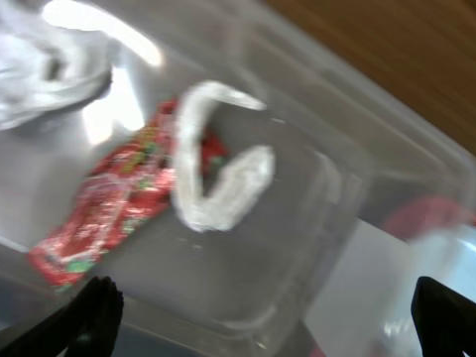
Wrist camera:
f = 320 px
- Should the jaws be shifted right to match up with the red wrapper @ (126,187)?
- no
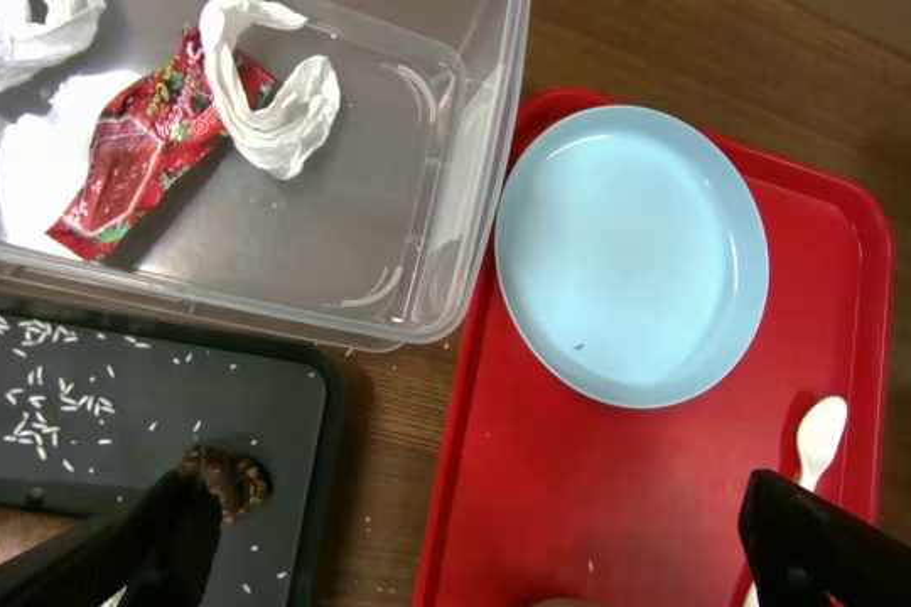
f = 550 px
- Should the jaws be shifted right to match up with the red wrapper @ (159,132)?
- no
